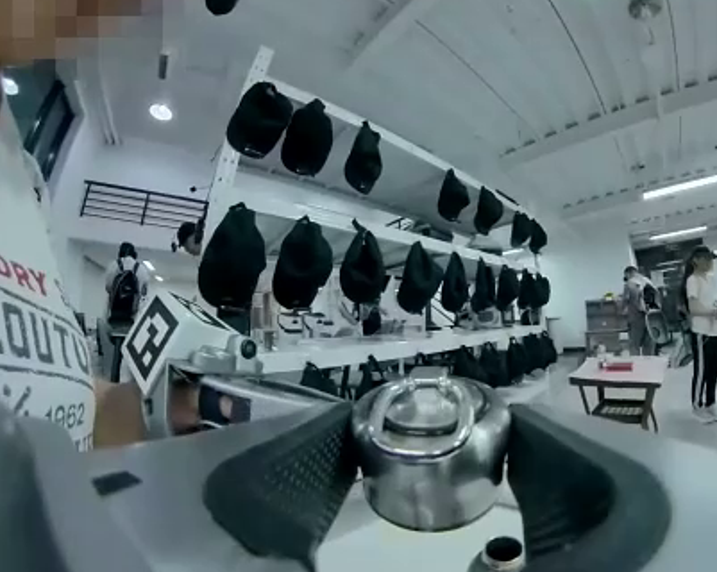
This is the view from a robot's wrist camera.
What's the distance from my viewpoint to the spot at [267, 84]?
71.7 cm
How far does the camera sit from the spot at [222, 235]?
63.3 cm
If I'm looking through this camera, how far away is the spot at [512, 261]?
140.9 cm
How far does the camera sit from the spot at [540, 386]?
148.9 cm
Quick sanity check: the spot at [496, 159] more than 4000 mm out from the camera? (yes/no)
no
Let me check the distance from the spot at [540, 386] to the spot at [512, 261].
90.1 cm
